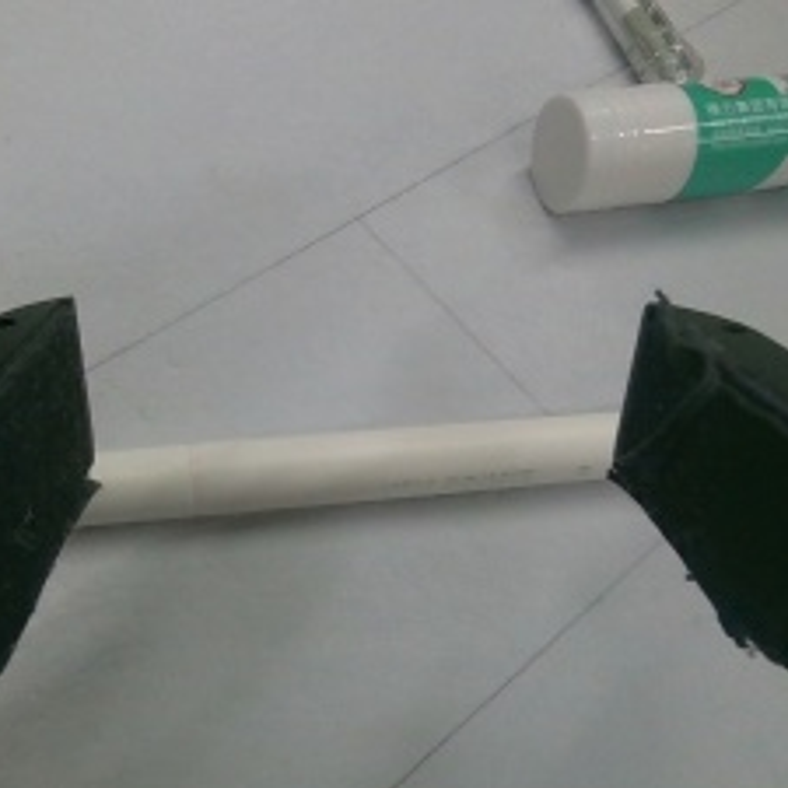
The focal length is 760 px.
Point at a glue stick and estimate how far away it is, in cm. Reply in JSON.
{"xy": [751, 134], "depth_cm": 16.3}
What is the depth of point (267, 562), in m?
0.136
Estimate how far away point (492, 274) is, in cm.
16.8
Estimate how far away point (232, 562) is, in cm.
13.5
